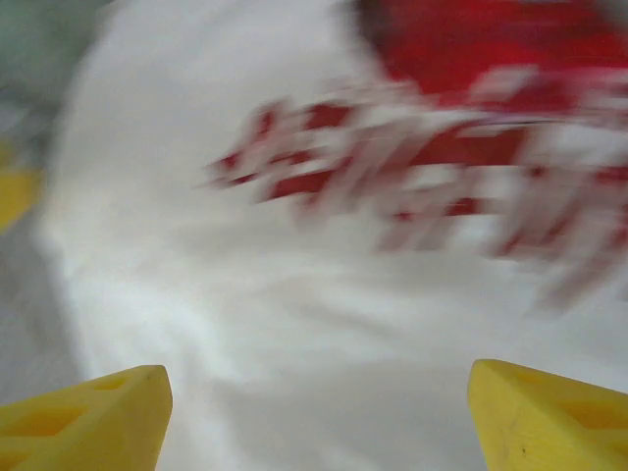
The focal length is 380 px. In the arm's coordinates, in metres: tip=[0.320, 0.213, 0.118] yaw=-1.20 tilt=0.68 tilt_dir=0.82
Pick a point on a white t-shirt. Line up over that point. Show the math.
White t-shirt: at (317, 340)
Going straight down, the gripper lands at: (385, 338)
Gap right in the picture ≈ -0.035 m
Gap up in the picture ≈ -0.002 m
Picture right, in the arm's axes = (cos(yaw), sin(yaw)) = (cos(-1.20), sin(-1.20)) = (0.362, -0.932)
Picture up, in the arm's axes = (-sin(yaw), cos(yaw)) = (0.932, 0.362)
Move = gap right * picture right + gap up * picture up = -0.035 * (0.362, -0.932) + (-0.002) * (0.932, 0.362) = (-0.015, 0.032) m
Target = tip + move = (0.320, 0.213) + (-0.015, 0.032) = (0.305, 0.245) m
Length of the move = sqrt((-0.015)^2 + 0.032^2) = 0.035 m
Lined up before the move (within 0.02 m)? 0.035 >= 0.02, so no
